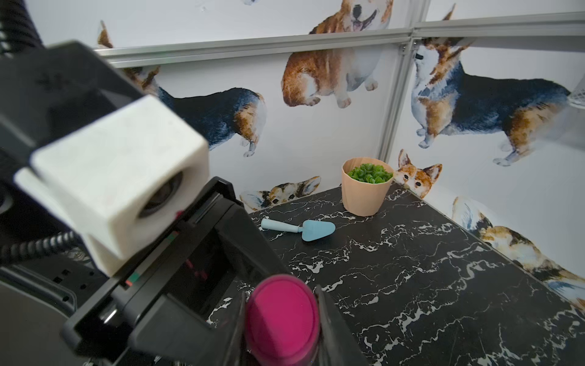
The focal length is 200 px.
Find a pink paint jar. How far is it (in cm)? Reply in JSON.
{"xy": [281, 333], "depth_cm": 7.2}
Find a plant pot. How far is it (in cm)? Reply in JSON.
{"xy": [362, 196], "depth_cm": 53.2}
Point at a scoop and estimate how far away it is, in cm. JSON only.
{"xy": [313, 229], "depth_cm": 53.5}
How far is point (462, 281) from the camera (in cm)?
42.9
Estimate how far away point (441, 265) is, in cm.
45.8
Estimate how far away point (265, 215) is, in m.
0.604
